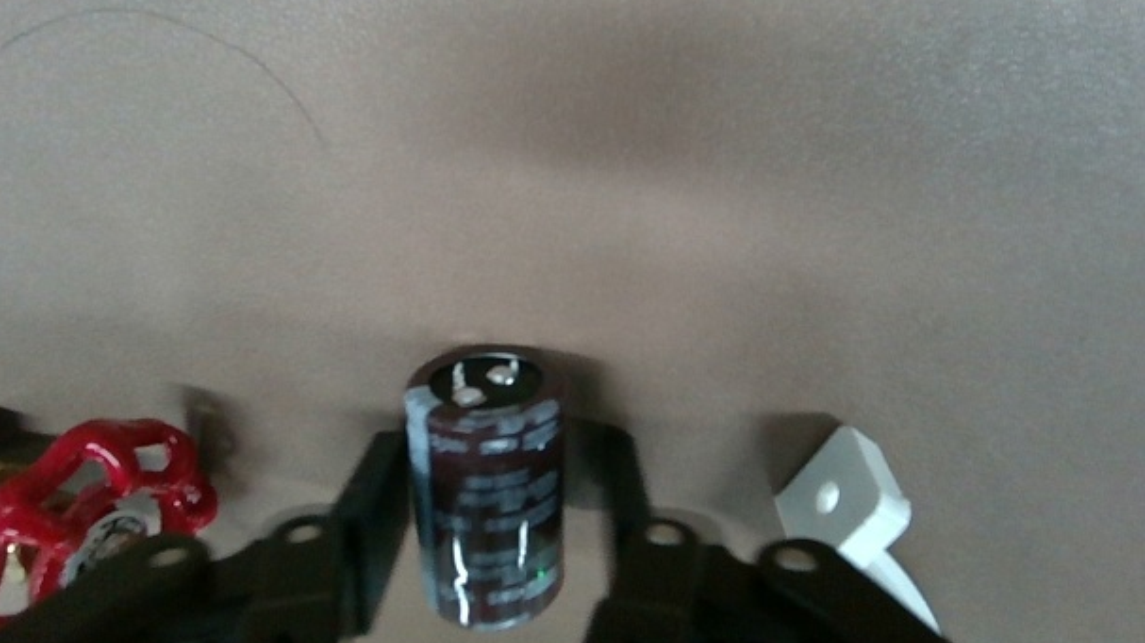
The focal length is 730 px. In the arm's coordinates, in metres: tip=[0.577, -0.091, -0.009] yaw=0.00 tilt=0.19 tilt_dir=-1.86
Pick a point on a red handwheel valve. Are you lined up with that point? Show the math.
Red handwheel valve: pixel (80, 510)
Spot straight below the gripper: (501, 499)
Error right in the image: about -0.070 m
Error up in the image: about 0.021 m
Image right, in the arm's axes = (cos(yaw), sin(yaw)) = (cos(0.00), sin(0.00)) = (1.000, 0.000)
Image up, in the arm's axes = (-sin(yaw), cos(yaw)) = (0.000, 1.000)
Move = error right * image right + error up * image up = -0.070 * (1.000, 0.000) + 0.021 * (0.000, 1.000) = (-0.070, 0.021) m
Target = tip + move = (0.577, -0.091) + (-0.070, 0.021) = (0.507, -0.070) m
Length of the move = sqrt((-0.070)^2 + 0.021^2) = 0.073 m
Lined up (within 0.02 m)? 0.073 >= 0.02, so no
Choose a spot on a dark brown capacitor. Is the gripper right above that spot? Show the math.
Dark brown capacitor: pixel (485, 489)
Spot straight below the gripper: (501, 499)
Error right in the image: about 0.002 m
Error up in the image: about 0.025 m
Image right, in the arm's axes = (cos(yaw), sin(yaw)) = (cos(0.00), sin(0.00)) = (1.000, 0.000)
Image up, in the arm's axes = (-sin(yaw), cos(yaw)) = (0.000, 1.000)
Move = error right * image right + error up * image up = 0.002 * (1.000, 0.000) + 0.025 * (0.000, 1.000) = (0.002, 0.025) m
Target = tip + move = (0.577, -0.091) + (0.002, 0.025) = (0.579, -0.066) m
Length of the move = sqrt(0.002^2 + 0.025^2) = 0.025 m
Lined up (within 0.02 m)? 0.025 >= 0.02, so no
